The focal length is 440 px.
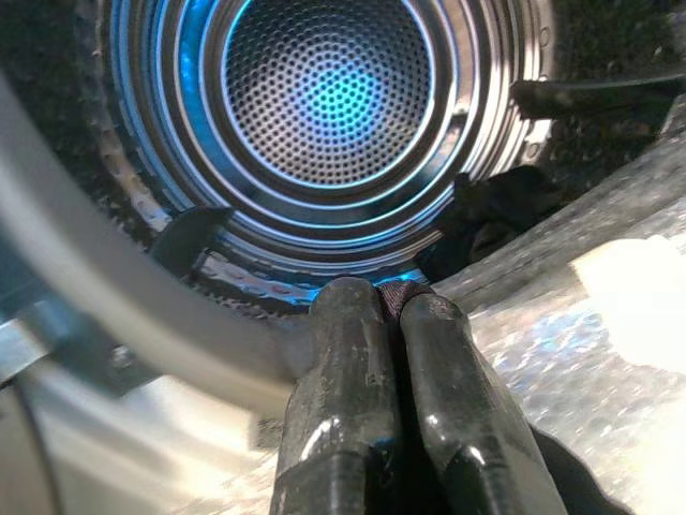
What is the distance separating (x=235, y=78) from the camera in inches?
26.32

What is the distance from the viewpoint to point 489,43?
64.3cm

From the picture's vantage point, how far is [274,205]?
723mm

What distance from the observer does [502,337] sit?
0.578 ft

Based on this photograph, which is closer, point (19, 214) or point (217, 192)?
point (19, 214)

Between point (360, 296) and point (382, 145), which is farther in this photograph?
point (382, 145)

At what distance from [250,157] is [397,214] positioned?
10.14 inches

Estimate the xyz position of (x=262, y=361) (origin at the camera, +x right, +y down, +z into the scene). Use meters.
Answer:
(-0.040, 0.050, 0.206)

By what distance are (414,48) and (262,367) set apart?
61.8 centimetres

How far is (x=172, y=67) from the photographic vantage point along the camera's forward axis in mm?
626

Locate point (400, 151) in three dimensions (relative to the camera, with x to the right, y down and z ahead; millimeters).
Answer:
(90, -174, 721)

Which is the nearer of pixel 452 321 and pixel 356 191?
pixel 452 321

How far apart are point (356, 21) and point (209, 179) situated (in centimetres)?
32.9

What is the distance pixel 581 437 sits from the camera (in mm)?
164

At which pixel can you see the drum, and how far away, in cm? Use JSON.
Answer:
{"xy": [327, 91], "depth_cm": 68.6}

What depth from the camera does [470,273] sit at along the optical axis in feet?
0.751

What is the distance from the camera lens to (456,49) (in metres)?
0.668

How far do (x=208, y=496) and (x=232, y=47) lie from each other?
0.638m
